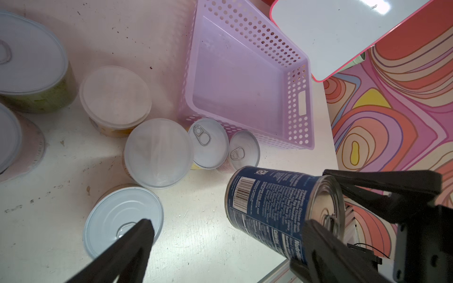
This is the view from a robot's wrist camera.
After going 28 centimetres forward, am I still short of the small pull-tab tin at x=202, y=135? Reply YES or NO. NO
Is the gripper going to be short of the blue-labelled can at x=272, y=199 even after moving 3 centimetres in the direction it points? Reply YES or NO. YES
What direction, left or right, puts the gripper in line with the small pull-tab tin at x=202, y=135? left
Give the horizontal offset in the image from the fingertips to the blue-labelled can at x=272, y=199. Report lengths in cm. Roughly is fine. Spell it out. right by four centimetres
